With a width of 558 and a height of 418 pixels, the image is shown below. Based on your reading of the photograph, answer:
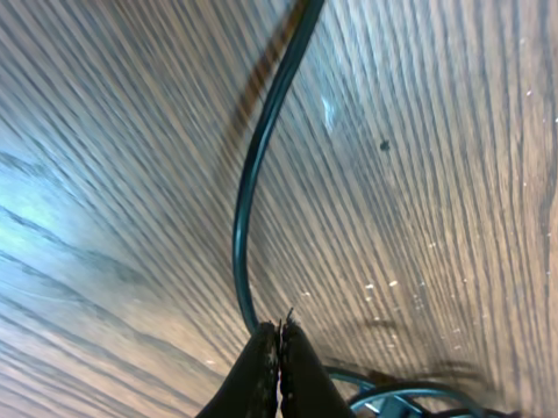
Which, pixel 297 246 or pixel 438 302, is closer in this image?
pixel 297 246

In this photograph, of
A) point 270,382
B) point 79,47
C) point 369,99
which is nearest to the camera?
point 270,382

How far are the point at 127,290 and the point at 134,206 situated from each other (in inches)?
1.34

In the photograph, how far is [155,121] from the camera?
111 mm

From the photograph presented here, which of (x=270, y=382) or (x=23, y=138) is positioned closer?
(x=270, y=382)

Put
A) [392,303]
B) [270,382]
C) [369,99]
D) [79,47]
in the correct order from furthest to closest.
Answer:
[392,303]
[369,99]
[79,47]
[270,382]

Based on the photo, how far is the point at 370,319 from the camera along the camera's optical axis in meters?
0.17

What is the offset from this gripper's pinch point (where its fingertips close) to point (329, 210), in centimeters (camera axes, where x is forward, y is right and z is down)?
(4.1, 1.8, -3.3)

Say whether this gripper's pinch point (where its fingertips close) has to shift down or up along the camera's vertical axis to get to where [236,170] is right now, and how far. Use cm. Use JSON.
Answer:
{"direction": "up", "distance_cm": 4.6}

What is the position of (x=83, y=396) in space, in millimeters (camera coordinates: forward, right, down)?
(154, -80, 77)

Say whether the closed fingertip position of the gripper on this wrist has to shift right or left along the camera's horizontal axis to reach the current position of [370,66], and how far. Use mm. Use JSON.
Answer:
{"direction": "right", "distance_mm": 28}

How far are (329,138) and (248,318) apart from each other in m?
0.08

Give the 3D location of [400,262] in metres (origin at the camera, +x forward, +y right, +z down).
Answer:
(0.155, 0.050, 0.022)

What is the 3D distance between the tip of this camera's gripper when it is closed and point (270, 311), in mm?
58

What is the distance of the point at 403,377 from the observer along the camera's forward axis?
191 millimetres

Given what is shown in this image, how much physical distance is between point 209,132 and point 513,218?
0.423ft

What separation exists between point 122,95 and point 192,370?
0.373ft

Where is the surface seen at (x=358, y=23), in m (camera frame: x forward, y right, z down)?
(0.109, 0.023, -0.054)

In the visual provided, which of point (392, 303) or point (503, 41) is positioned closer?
point (503, 41)

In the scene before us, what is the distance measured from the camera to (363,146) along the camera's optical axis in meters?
0.13

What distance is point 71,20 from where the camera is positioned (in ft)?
0.31

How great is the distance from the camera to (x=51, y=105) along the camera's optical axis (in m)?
0.10

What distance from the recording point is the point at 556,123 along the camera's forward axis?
139 millimetres

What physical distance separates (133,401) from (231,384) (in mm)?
123

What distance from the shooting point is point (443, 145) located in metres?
0.13

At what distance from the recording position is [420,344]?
7.13 inches

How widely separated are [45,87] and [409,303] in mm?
156
